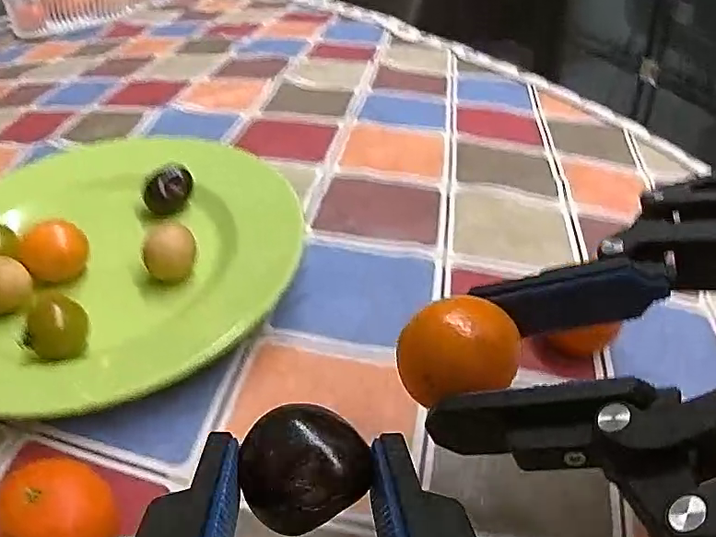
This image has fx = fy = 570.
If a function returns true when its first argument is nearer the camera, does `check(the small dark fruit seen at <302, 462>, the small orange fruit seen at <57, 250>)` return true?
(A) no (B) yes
B
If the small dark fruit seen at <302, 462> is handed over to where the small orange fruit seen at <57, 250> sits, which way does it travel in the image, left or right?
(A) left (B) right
A
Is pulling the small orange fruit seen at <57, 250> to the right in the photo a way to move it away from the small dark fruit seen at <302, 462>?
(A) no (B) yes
A
